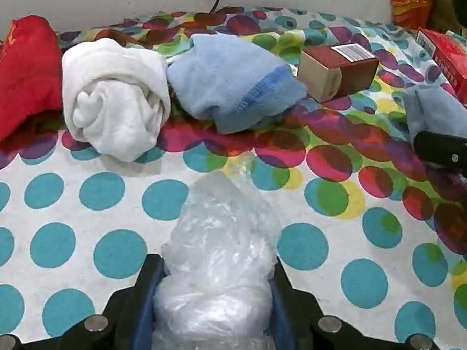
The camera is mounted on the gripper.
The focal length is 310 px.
Sweeping a sheet leftward across the whole view, which ends up covered first: the red rolled sock at (26, 77) or the darker cuff? -> The darker cuff.
Working left-to-right across the frame, which of the darker cuff and the red rolled sock at (26, 77) gets handled last, the red rolled sock at (26, 77) or the darker cuff? -> The darker cuff.
